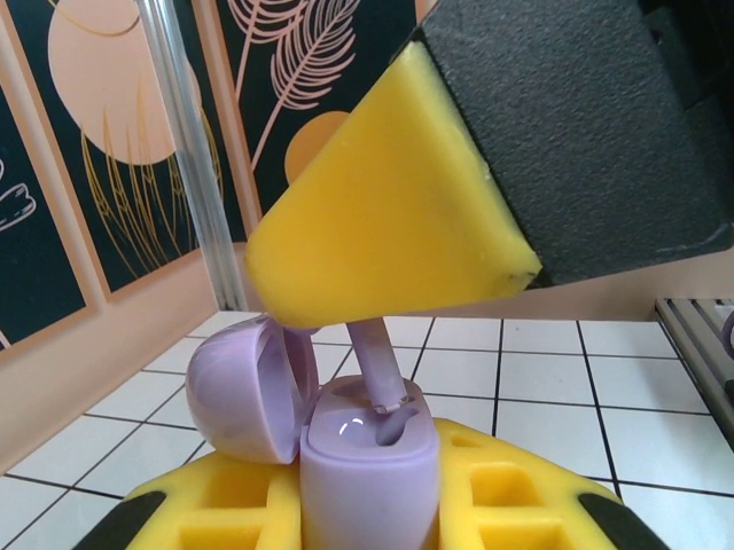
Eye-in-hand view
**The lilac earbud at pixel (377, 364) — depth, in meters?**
0.071 meters.

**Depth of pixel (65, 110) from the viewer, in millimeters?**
587 millimeters.

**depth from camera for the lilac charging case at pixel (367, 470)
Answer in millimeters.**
56 millimeters.

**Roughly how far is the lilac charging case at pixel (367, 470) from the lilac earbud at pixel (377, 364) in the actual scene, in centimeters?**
1.8 centimeters.

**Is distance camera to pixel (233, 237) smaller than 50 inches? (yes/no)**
Yes.

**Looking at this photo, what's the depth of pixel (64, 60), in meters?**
0.588 meters.

